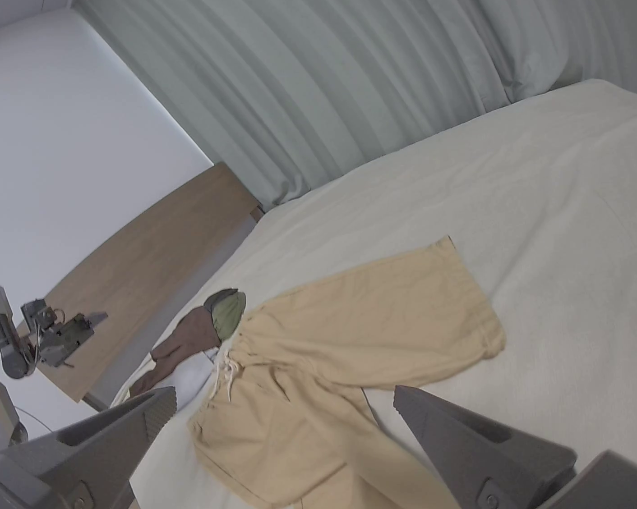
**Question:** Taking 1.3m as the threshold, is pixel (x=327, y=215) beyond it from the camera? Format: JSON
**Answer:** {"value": false}

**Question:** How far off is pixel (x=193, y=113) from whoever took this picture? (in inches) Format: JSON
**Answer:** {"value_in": 46.7}

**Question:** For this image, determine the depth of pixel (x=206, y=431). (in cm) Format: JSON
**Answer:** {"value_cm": 29.8}

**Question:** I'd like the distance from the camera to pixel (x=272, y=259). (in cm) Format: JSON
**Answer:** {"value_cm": 80.4}

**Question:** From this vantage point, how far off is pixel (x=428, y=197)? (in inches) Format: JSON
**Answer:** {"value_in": 21.5}

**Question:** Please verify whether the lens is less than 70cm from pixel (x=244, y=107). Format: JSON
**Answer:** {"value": false}

